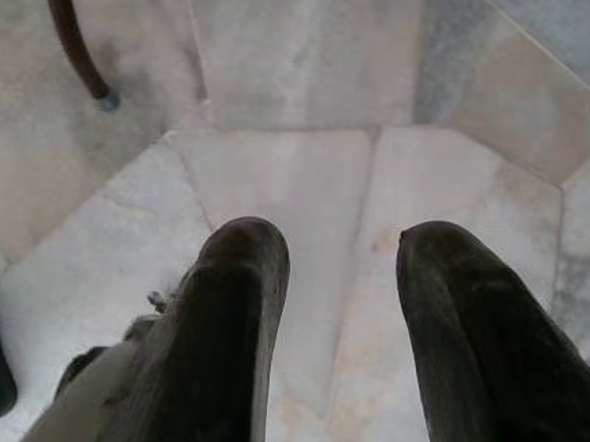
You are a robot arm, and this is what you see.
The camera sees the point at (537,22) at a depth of 25 inches.
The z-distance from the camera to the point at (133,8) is 25 inches.
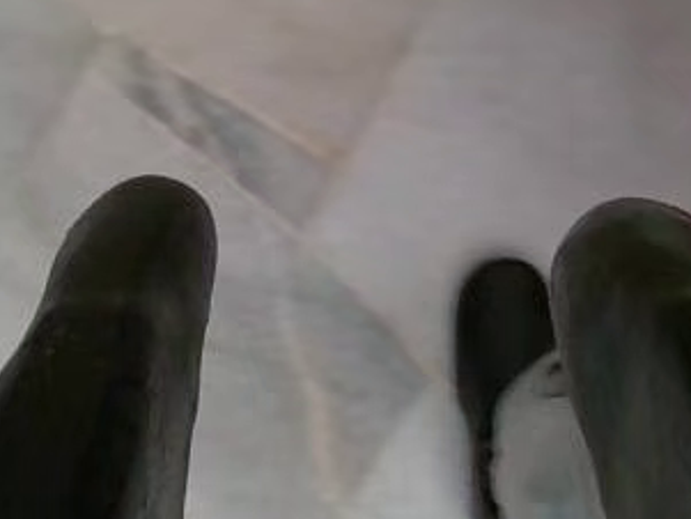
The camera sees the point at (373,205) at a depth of 25 inches.
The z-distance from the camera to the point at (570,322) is 4 inches.
